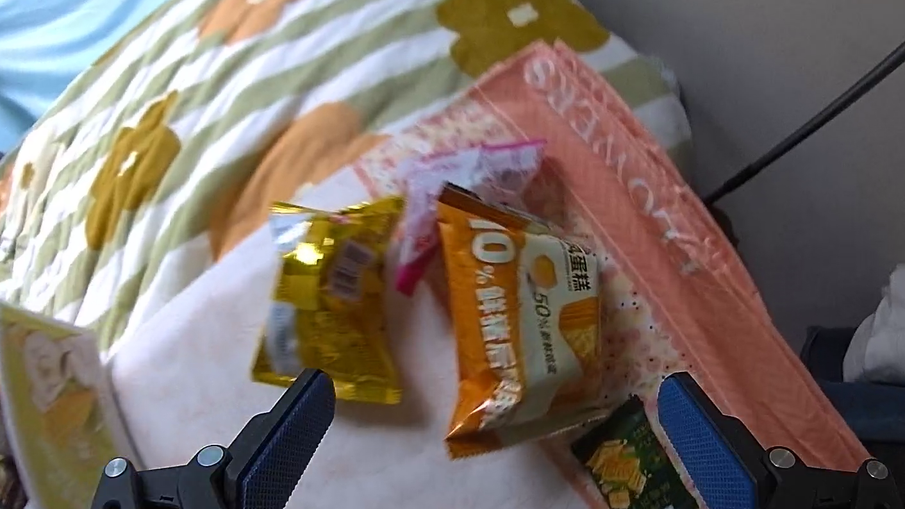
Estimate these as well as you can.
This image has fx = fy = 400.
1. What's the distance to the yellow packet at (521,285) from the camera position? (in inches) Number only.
6
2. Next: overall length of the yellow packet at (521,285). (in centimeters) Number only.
10
